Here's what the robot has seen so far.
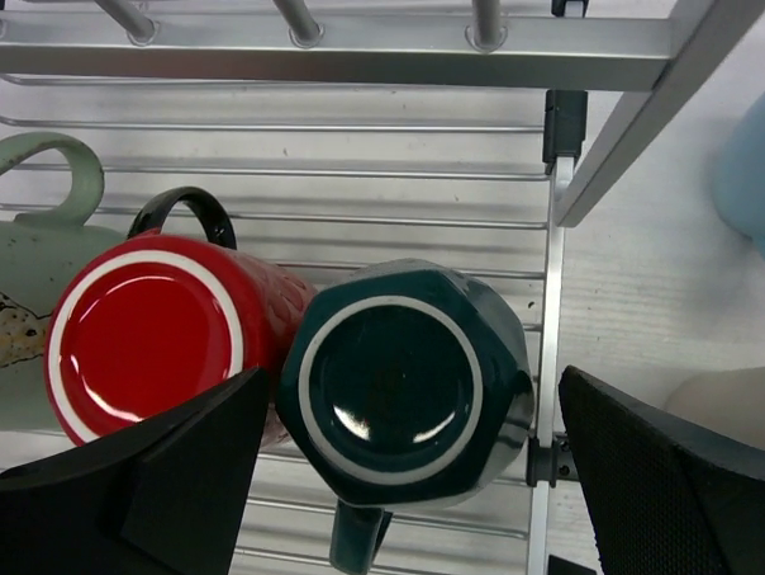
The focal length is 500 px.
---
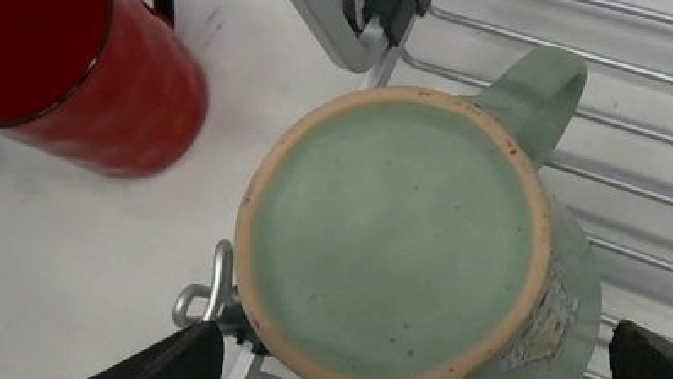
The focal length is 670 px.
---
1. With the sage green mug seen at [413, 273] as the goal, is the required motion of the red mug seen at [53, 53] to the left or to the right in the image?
right
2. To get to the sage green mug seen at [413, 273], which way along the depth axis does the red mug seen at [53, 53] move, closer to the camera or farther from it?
closer
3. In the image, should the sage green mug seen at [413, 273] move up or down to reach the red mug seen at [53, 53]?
up
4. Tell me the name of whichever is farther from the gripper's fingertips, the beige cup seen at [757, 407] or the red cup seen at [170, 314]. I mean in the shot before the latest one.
beige cup
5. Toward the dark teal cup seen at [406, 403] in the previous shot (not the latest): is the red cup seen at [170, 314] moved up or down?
down
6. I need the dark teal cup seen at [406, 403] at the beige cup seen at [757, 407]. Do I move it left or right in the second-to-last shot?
right
